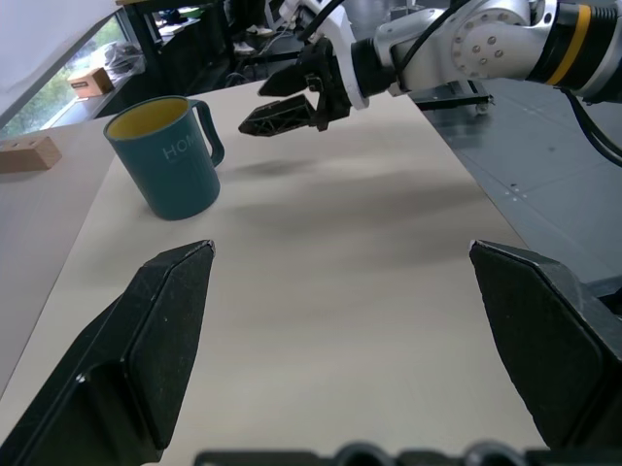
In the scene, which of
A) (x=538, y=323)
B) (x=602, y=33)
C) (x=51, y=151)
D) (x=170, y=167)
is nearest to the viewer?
(x=538, y=323)

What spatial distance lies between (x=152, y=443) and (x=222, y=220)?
300mm

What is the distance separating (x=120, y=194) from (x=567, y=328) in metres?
0.449

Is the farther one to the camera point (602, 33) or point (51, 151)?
point (51, 151)

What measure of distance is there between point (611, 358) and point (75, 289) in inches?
14.48

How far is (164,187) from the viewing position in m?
0.341

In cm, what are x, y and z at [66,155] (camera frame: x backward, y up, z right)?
(-52.8, 11.0, -34.0)

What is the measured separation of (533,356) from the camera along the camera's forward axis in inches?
2.99

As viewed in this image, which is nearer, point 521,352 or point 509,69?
point 521,352

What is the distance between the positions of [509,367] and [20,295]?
1.275 feet

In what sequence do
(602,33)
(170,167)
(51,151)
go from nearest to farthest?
(602,33)
(170,167)
(51,151)

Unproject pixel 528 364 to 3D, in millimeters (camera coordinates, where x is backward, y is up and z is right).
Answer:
(-78, -27, 45)

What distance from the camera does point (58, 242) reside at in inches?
15.01

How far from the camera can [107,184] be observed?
45.0 cm

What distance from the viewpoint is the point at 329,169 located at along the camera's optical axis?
0.391 metres

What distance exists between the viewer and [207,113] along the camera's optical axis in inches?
15.06

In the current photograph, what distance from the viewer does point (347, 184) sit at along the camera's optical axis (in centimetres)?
36.7

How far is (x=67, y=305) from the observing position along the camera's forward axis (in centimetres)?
31.4

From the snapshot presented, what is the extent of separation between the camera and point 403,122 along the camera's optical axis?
436 millimetres

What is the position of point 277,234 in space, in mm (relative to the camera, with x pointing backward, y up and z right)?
(-333, 0, -29)

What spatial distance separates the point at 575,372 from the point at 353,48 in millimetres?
302

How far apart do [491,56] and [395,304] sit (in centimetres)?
19.7

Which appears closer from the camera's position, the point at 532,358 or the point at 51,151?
the point at 532,358
